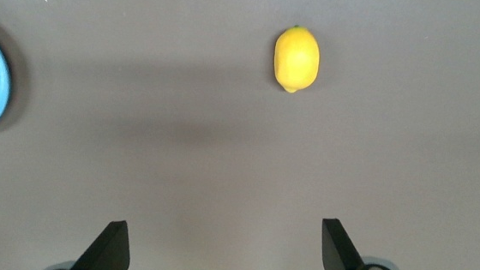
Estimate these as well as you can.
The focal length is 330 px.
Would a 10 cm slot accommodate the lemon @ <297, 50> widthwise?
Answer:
Yes.
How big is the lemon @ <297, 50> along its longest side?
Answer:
About 8.7 cm.
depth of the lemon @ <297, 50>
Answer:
About 43.3 cm.
